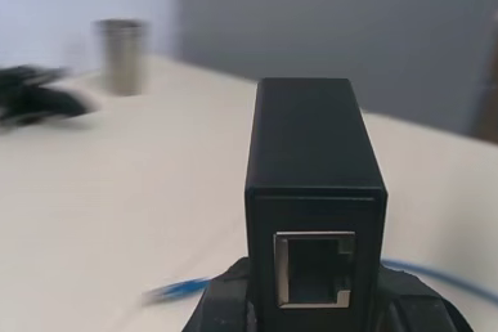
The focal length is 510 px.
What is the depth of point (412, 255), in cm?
43.4
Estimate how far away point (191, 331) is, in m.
0.073
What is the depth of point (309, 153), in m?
0.081
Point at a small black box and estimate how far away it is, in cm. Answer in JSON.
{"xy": [314, 188], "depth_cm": 7.2}
